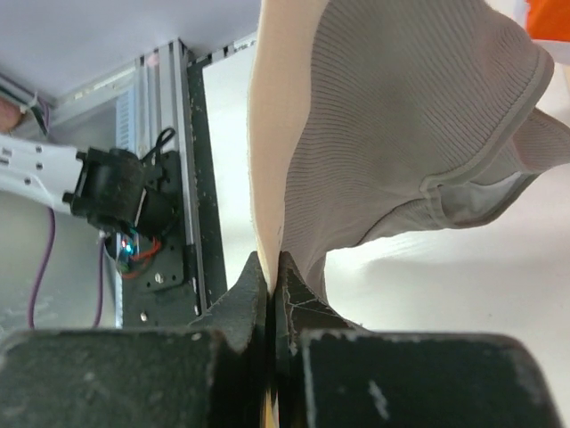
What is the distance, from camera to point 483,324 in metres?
0.360

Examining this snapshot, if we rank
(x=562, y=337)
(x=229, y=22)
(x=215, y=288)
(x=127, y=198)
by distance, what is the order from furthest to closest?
(x=229, y=22)
(x=215, y=288)
(x=127, y=198)
(x=562, y=337)

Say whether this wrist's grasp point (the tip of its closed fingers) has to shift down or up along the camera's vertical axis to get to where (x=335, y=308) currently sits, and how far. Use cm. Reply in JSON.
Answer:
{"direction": "down", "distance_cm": 8.4}

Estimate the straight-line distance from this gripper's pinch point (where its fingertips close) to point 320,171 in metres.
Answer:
0.042

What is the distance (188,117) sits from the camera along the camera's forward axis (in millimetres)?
583

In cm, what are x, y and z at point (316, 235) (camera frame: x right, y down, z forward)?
(1.5, 1.0, 18.5)

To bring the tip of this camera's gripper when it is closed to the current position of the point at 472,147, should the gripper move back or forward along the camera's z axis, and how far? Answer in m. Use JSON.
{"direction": "forward", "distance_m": 0.040}

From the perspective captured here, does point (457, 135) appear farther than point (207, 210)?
No

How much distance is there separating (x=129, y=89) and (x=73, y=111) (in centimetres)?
12.8

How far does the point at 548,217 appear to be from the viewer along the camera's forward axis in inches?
14.46

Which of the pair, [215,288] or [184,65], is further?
[184,65]

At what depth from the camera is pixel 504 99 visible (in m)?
0.174

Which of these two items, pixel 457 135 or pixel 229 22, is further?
pixel 229 22

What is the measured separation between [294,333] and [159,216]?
1.461ft

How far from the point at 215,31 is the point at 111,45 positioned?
6.87 inches

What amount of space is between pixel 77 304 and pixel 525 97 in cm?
57.6

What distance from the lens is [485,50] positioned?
0.156 metres

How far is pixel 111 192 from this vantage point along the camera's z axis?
0.404 m

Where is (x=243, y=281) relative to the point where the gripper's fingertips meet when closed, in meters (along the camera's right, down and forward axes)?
(-0.007, 0.002, -0.041)

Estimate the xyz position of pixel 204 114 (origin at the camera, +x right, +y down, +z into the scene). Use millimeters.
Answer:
(-122, -150, 579)

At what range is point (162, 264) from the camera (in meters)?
0.497

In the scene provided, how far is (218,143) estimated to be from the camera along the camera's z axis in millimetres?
543

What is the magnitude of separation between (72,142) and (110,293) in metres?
0.299

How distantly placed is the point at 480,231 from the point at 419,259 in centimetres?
6.5

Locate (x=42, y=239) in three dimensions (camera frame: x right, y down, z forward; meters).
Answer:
(-0.391, 0.041, 0.607)

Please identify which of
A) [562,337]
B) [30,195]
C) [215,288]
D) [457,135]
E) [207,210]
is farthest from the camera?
[207,210]

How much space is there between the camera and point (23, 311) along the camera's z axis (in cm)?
57.3
